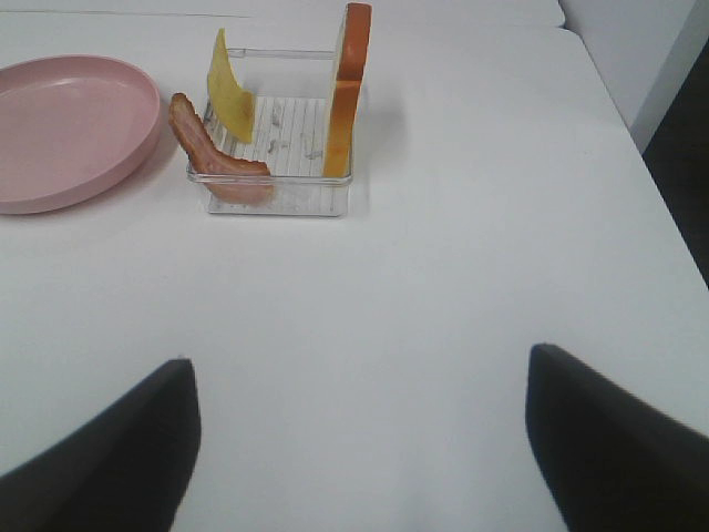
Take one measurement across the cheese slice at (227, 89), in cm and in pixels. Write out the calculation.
Physical size ≈ 8.1 cm
Edge pixels: (213, 58), (251, 141)
Size in the image = √((251 − 213)² + (141 − 58)²) = 91 px
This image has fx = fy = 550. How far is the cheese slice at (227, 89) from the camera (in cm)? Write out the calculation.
Depth = focal length × physical size ÷ size in the image = 550 × 8.1 ÷ 91 = 49.0 cm
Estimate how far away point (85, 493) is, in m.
0.07
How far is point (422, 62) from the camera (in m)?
0.62
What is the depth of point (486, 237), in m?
0.46
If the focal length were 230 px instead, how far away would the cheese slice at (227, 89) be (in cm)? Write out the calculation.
Depth = focal length × physical size ÷ size in the image = 230 × 8.1 ÷ 91 = 20.5 cm
